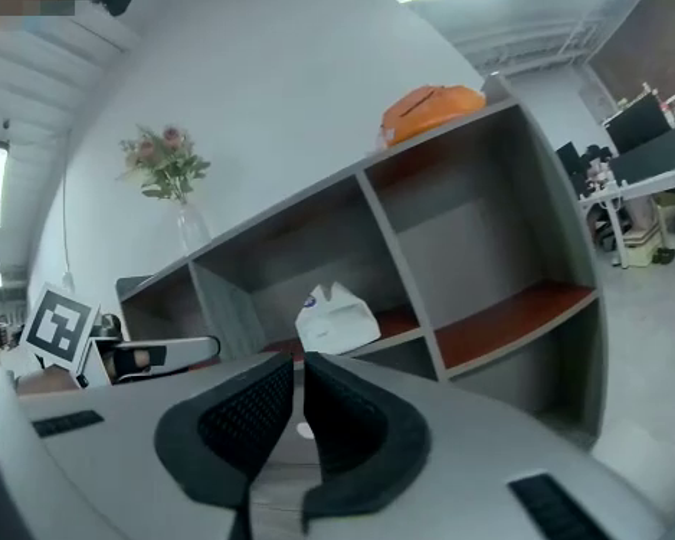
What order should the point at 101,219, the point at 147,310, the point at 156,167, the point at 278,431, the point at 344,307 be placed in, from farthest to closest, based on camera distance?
the point at 101,219 > the point at 147,310 > the point at 156,167 > the point at 344,307 > the point at 278,431

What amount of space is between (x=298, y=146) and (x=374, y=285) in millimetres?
322

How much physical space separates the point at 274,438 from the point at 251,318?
0.363 metres

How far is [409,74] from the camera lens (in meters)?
0.350

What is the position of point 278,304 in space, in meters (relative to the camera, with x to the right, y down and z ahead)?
(-0.121, 0.074, 0.440)

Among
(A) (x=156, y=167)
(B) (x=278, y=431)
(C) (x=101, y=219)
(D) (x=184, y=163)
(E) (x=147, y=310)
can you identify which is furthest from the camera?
(C) (x=101, y=219)

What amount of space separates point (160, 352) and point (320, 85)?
55.6 cm

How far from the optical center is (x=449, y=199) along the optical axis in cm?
35.8

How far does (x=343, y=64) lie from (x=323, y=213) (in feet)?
1.189

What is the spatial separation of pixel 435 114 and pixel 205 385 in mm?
359

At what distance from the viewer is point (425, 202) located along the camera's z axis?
366 mm

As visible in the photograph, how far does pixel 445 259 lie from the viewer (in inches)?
14.56

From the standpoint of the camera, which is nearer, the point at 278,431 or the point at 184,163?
the point at 278,431

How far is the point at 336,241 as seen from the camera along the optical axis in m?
0.407

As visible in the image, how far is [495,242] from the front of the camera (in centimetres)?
35.0

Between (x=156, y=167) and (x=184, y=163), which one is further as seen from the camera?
(x=184, y=163)

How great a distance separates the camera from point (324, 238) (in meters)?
0.411

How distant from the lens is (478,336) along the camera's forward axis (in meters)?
0.296

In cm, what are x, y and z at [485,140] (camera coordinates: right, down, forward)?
(24.9, -20.1, 29.0)

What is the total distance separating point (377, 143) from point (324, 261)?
22.8 centimetres

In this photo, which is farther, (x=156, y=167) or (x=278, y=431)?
(x=156, y=167)

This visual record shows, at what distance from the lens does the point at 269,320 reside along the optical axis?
17.54 inches

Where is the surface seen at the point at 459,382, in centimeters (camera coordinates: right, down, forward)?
(24.0, 21.9, 38.6)
